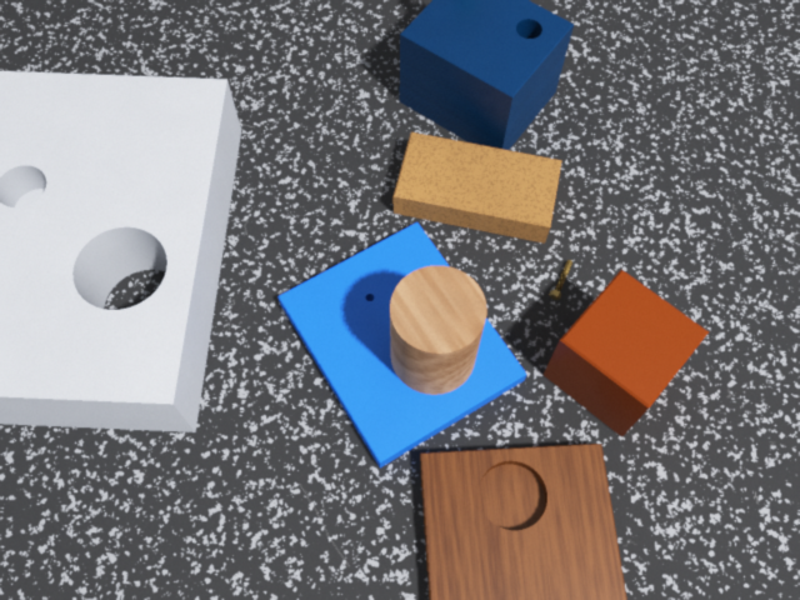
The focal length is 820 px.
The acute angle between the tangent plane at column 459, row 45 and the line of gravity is 90 degrees.
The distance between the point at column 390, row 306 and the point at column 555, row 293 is 10 centimetres.
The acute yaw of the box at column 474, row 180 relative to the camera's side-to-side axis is 13 degrees.
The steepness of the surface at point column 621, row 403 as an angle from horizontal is 90 degrees.
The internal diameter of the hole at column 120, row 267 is 4 centimetres.
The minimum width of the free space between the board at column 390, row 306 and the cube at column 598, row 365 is 1 centimetre.
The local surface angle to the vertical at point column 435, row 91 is 0 degrees.
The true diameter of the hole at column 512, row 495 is 3 centimetres.
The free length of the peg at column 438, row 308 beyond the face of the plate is 5 centimetres.
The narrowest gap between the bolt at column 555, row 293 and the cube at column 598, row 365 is 2 centimetres.
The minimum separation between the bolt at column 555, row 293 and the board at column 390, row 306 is 4 centimetres.
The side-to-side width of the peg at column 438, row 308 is 4 centimetres.
